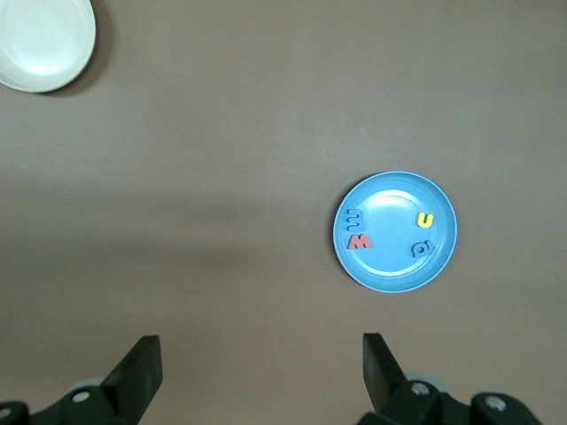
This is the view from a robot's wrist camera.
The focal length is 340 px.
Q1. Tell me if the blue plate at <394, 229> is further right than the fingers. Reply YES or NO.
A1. YES

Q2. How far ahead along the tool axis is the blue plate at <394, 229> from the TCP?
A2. 39.7 centimeters

